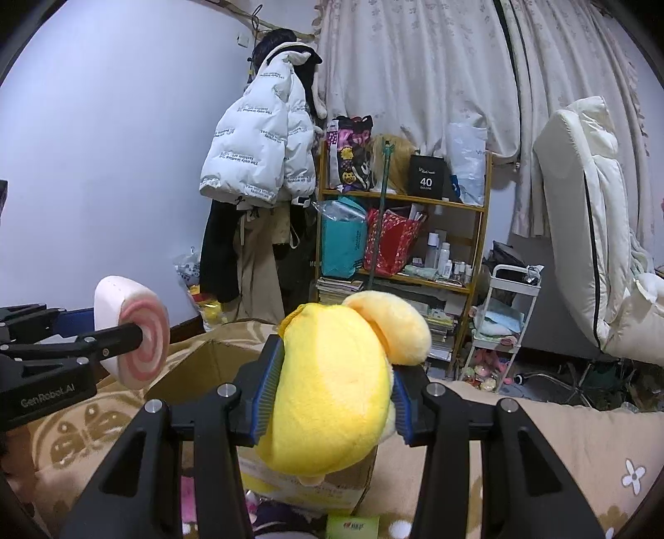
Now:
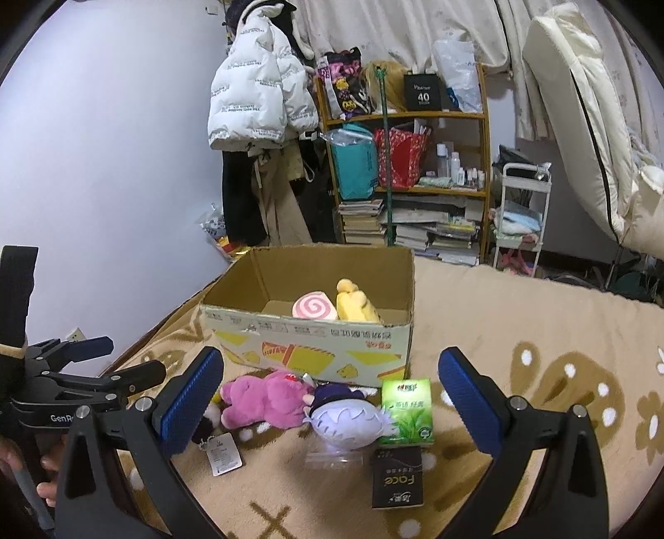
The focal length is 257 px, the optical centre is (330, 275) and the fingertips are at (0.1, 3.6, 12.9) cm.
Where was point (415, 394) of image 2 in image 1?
[361, 532]
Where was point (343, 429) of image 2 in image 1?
out of view
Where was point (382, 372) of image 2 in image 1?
[329, 507]
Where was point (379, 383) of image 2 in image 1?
[323, 511]
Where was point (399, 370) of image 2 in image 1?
[347, 509]
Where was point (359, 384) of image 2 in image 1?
[303, 508]
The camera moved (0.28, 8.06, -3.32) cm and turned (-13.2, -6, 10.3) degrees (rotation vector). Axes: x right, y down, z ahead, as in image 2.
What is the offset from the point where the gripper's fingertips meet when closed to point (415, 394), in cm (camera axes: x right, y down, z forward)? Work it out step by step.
Same point in image 1: (361, 532)
Lens distortion: too large to triangulate
Depth ~ 23.2 cm
Right of the camera ~ 8.7 cm
Down from the camera ~ 12.2 cm
From the fingertips = (right, down, depth) - fingertips = (8.7, 12.2, 23.2) - (0.1, 3.6, 12.9) = (8.6, 8.6, 10.3) cm
Between the fingers? no
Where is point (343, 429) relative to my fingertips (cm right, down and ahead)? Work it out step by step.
Same point in image 1: out of view, so can't triangulate
Depth ~ 18.7 cm
Right of the camera ~ 1.1 cm
Down from the camera ~ 12.9 cm
From the fingertips = (right, down, depth) - fingertips = (1.1, 12.9, 18.7) - (0.1, 3.6, 12.9) = (1.0, 9.3, 5.8) cm
Between the fingers? no
